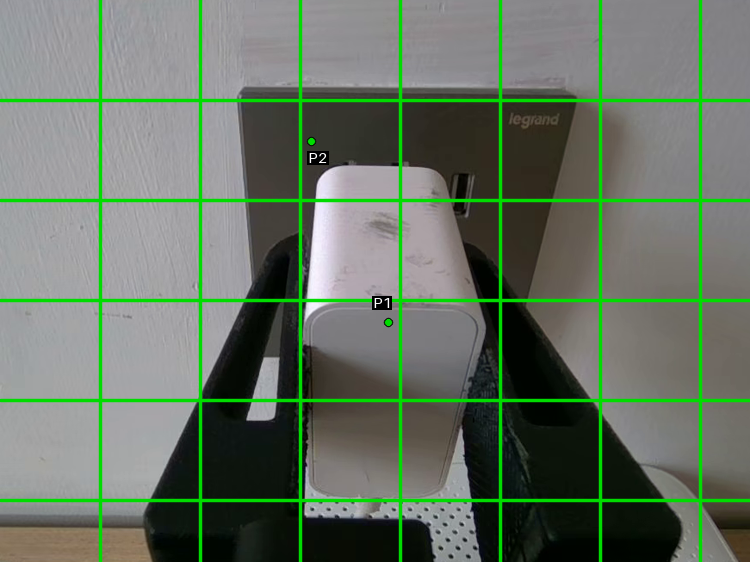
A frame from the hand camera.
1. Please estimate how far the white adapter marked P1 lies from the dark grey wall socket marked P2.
7.3cm
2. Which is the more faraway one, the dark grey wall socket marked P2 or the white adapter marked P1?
The dark grey wall socket
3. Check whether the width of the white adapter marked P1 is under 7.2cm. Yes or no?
Yes
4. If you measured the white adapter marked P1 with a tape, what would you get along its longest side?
6.8cm
